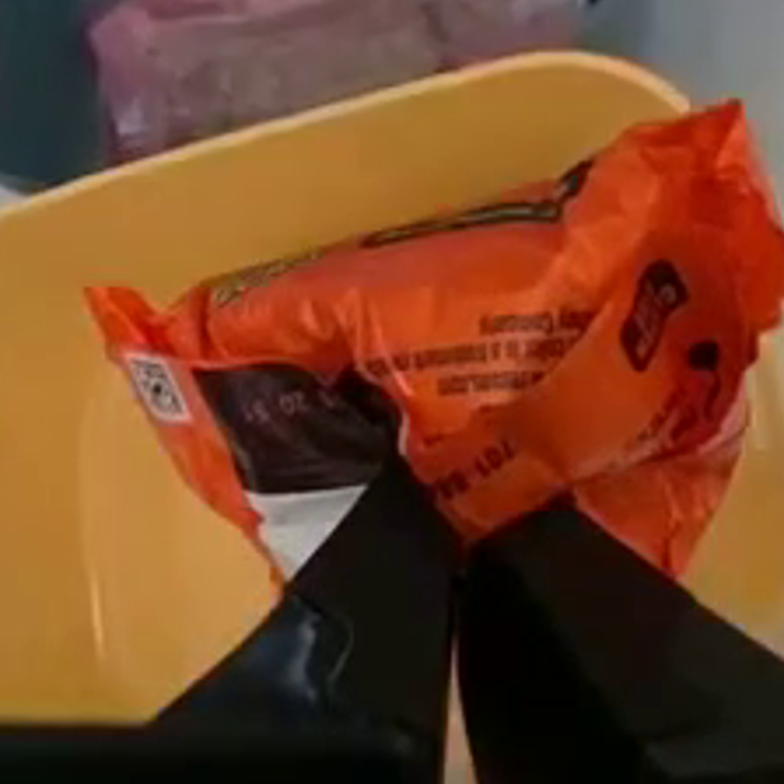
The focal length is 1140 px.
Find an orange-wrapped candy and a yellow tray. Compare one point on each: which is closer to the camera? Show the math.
Orange-wrapped candy: at (512, 337), depth: about 9.1 cm
Yellow tray: at (92, 586), depth: about 24.0 cm
Compare the depths: 9.1 < 24.0
Closer: orange-wrapped candy
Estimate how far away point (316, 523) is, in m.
0.109
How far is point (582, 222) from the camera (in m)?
0.093
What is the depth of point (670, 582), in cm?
7.6
